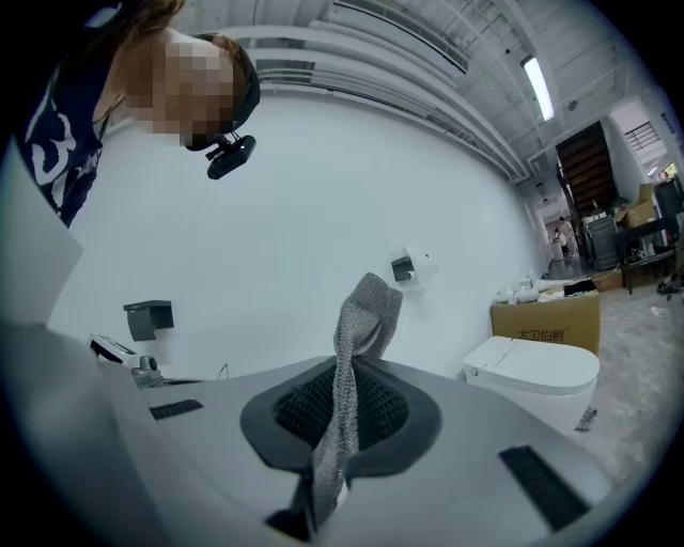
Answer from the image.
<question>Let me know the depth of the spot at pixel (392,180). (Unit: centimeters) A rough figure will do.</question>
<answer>It's roughly 96 centimeters from the lens.</answer>
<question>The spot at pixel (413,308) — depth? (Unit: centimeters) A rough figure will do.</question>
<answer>81 centimeters, roughly.</answer>
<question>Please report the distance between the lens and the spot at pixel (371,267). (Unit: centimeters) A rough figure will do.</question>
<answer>The spot at pixel (371,267) sits about 77 centimeters away.</answer>
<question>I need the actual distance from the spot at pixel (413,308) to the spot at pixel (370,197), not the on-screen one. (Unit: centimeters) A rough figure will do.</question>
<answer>That's roughly 66 centimeters.</answer>
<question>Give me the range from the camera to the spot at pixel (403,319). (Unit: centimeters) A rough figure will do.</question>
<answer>The camera is 77 centimeters from the spot at pixel (403,319).</answer>
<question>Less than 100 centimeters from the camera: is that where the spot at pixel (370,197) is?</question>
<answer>Yes</answer>
